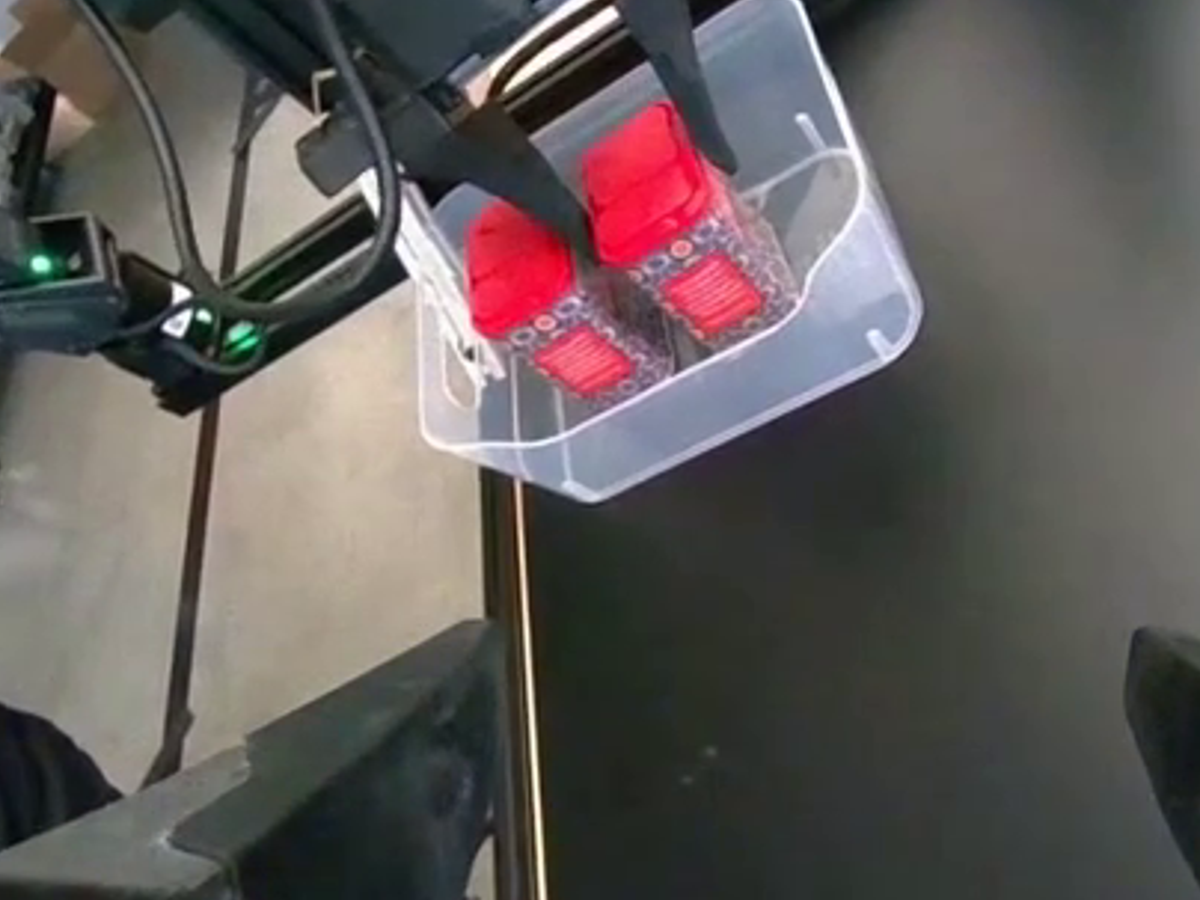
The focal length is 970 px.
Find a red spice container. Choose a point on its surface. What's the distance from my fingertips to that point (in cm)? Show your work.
Where the fingertips would meet: at (828, 666), depth ~ 10.9 cm
Red spice container: at (681, 236), depth ~ 33.7 cm
Forward = object depth - fingertip depth = 33.7 - 10.9 = 22.8 cm
Right of the fingertips ~ -2.9 cm
Down from the fingertips ~ -11.1 cm
Total distance = sqrt(forward**2 + right**2 + down**2) = sqrt(22.8**2 + (-2.9)**2 + (-11.1)**2) = 25.5 cm
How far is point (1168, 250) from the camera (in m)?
0.343
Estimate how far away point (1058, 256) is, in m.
0.365
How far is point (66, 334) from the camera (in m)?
0.546
